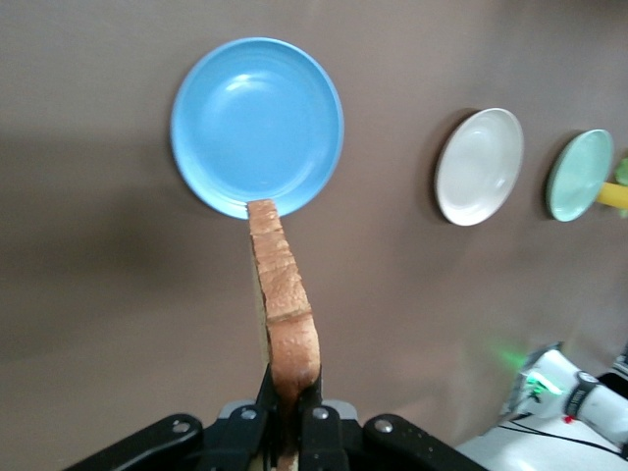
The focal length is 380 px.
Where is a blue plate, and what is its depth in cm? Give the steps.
Position in the image: (258, 127)
Edge pixels: (171, 128), (342, 128)
Size in the image = 342 - 171 = 171 px
True size: about 20.0 cm
Depth = focal length * true size / size in the image = 380 * 20.0 / 171 = 44.4 cm
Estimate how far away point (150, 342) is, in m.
0.479
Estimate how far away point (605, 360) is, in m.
1.437
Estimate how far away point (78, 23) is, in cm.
33.1
